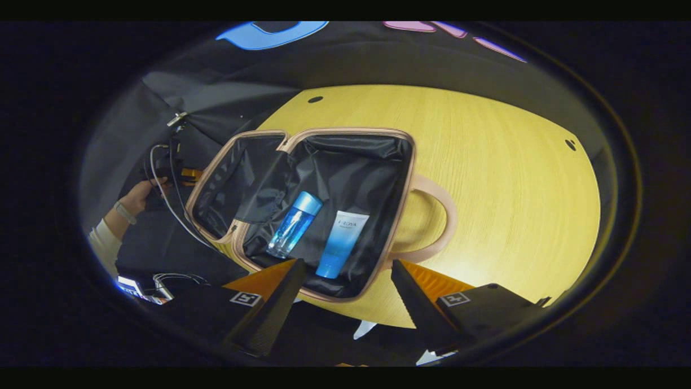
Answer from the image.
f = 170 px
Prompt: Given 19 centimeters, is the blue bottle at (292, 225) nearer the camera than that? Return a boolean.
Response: false

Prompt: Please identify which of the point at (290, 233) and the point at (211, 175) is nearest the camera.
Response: the point at (290, 233)

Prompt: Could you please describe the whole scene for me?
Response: An open case with a dark, shiny lining sits on a light wood-look table, holding a blue bottle and a blue and white tube. The two jaws of a gripper reach in from the bottom of the view. A person's hand and some cables can be seen on the left, against a dark background.

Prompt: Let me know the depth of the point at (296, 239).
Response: ~26.2 centimeters

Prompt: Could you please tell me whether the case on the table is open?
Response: Yes, the case is open.

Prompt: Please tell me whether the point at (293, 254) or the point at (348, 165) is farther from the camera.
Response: the point at (348, 165)

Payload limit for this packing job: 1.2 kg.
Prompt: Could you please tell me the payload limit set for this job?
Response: 1.2 kg

